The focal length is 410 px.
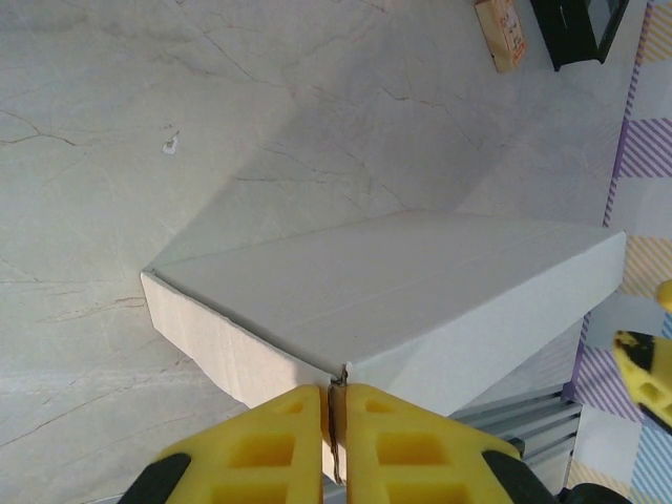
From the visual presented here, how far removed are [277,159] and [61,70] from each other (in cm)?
10.0

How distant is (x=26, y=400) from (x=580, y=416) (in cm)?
71.2

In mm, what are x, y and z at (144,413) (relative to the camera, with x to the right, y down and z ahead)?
(-87, 75, 192)

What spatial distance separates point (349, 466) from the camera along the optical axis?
6.1cm

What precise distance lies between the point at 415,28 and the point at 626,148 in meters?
0.53

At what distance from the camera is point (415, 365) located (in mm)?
109

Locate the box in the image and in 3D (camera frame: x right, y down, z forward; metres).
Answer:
(420,294), at (0.030, 0.013, 0.135)

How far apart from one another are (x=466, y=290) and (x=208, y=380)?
142 millimetres

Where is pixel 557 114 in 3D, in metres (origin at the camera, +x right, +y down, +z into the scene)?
(0.237, -0.145, 0.427)

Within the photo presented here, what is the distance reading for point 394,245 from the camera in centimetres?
19.8

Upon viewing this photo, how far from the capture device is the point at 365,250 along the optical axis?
0.19m

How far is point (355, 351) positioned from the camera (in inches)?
3.94

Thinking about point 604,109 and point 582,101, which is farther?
point 604,109

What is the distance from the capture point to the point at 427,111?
292 millimetres

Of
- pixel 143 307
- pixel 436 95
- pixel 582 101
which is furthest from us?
pixel 582 101

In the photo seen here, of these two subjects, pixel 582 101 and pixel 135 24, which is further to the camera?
pixel 582 101

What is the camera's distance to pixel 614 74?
51.8cm

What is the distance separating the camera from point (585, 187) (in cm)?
50.7
